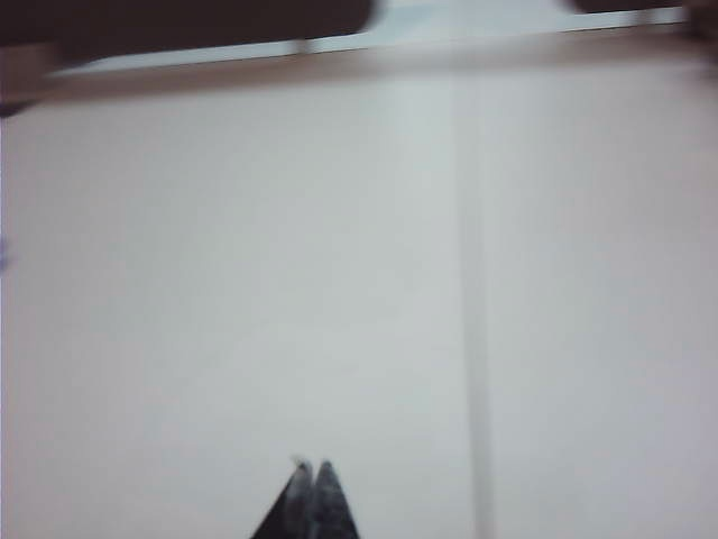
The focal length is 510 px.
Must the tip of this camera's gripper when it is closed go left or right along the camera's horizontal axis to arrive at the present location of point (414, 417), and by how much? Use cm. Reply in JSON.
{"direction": "right", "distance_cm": 3.1}

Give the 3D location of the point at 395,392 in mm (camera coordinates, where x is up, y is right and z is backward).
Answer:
(-58, 14, -239)

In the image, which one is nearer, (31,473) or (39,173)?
(31,473)

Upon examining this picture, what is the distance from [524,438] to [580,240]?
0.144 meters

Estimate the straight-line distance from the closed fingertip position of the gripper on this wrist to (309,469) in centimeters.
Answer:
12.8

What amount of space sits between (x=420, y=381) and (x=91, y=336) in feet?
0.623

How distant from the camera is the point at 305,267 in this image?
32.0cm

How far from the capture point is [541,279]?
0.287 m

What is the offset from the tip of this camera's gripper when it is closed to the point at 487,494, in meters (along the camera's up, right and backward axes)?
(-0.050, 0.056, -0.102)

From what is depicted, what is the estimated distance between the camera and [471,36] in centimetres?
63.9

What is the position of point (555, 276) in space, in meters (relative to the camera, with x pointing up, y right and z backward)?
(-0.005, 0.107, -0.287)

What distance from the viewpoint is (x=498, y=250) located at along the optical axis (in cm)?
31.1

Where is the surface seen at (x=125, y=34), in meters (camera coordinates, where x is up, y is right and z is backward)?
(0.295, -0.304, -0.648)

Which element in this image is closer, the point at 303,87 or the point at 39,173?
the point at 39,173

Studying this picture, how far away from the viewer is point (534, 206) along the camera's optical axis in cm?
34.3

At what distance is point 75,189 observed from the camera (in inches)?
17.27

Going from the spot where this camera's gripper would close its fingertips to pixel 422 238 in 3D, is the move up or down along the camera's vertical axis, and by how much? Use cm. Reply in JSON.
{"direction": "up", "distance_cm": 5.6}

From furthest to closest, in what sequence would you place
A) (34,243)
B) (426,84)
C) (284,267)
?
1. (426,84)
2. (34,243)
3. (284,267)

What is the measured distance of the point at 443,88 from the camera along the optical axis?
51.8 cm

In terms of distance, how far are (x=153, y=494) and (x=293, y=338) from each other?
0.315 ft

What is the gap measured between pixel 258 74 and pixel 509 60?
293mm

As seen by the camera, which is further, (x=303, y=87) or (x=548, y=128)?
(x=303, y=87)

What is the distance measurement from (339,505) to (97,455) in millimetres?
194

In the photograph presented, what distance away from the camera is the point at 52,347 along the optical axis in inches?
11.40

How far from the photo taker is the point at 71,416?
25.0 centimetres

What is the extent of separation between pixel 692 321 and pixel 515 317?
0.274 feet

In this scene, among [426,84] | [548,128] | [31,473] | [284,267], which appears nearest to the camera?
[31,473]
